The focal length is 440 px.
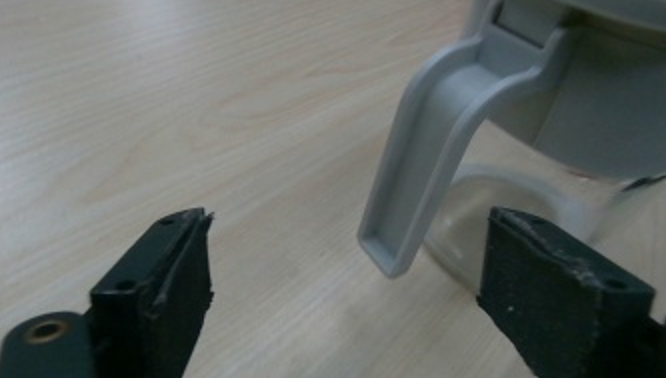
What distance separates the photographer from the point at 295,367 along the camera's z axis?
0.140 m

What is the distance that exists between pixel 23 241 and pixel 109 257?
0.119 ft

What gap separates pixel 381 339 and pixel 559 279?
9.0 centimetres

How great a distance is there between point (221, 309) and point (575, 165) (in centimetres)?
12.2

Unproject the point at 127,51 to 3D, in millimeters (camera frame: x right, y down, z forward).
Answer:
(-137, -92, 285)

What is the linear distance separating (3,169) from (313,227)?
0.146 meters

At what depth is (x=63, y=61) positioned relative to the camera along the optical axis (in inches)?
10.54

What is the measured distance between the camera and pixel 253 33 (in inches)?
12.67

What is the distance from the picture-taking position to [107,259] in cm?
16.2

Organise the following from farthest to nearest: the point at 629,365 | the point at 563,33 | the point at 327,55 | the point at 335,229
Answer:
the point at 327,55, the point at 335,229, the point at 563,33, the point at 629,365

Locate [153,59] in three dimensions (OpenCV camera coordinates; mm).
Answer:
(-117, -85, 279)

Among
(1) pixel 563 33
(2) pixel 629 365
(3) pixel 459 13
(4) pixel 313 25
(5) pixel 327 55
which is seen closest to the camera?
(2) pixel 629 365

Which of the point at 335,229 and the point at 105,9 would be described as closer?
the point at 335,229

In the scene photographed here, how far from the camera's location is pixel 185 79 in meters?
0.266

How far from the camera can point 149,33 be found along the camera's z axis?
307mm

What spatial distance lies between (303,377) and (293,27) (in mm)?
272

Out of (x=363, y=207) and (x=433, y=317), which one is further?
(x=363, y=207)

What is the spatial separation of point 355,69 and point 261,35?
0.079 meters

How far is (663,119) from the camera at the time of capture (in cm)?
11.0

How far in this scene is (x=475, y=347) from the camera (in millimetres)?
154

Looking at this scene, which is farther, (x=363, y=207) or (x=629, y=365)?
(x=363, y=207)

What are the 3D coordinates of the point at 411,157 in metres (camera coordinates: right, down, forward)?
(0.023, -0.009, 0.130)

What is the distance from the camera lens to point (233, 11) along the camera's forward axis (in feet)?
1.147
